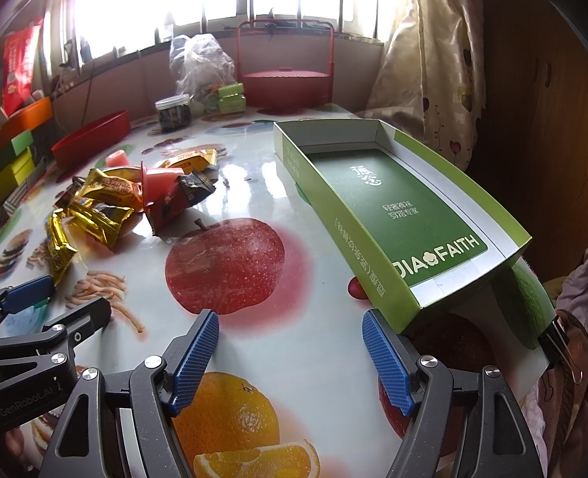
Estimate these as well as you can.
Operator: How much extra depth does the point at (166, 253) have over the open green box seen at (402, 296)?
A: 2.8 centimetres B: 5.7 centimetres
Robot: B
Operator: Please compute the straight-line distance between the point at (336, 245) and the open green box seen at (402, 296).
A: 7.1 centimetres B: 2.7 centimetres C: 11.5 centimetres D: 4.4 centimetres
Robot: A
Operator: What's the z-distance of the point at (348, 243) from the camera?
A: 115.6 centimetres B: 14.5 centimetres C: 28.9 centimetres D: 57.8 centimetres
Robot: B
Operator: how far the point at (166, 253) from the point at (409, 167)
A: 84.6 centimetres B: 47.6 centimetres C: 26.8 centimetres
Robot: C
